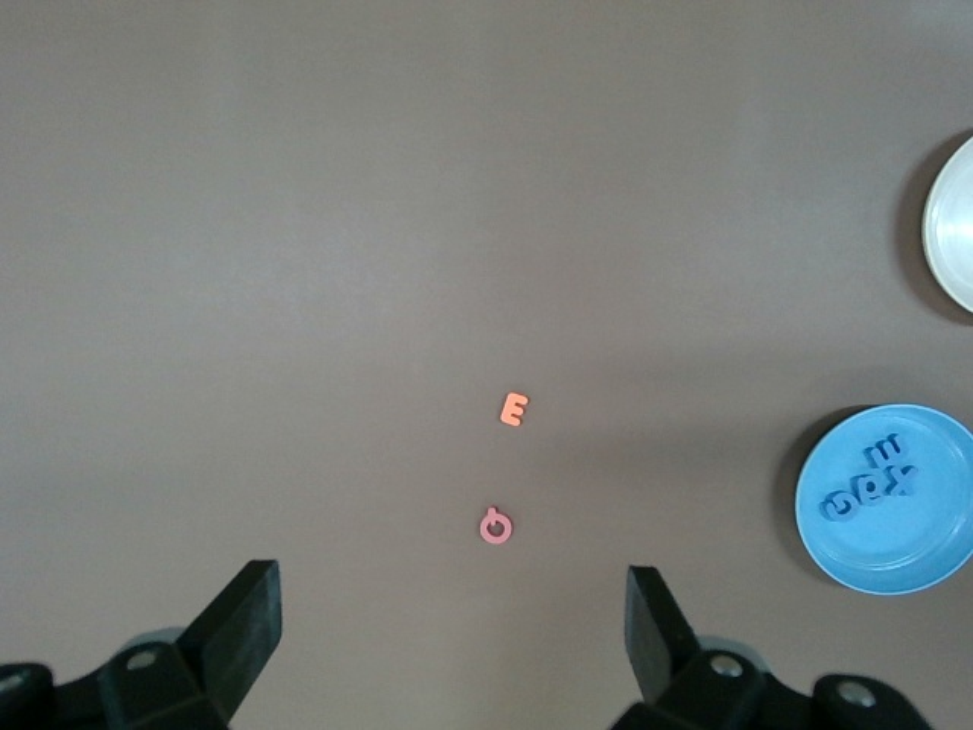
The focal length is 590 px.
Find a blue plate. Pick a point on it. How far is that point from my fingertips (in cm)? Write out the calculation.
Where the fingertips would meet: pixel (454, 594), depth ≈ 16.4 cm
Blue plate: pixel (884, 505), depth ≈ 61.2 cm
Ahead = object depth − fingertip depth = 61.2 − 16.4 = 44.8 cm
Right of the fingertips ≈ 42.2 cm
Down from the fingertips ≈ 7.8 cm
Straight-line distance = √(ahead² + right² + down²) = √(44.8² + 42.2² + 7.8²) = 62.0 cm
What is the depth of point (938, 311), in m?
0.597
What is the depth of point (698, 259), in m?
0.594
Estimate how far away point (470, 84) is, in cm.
58.0
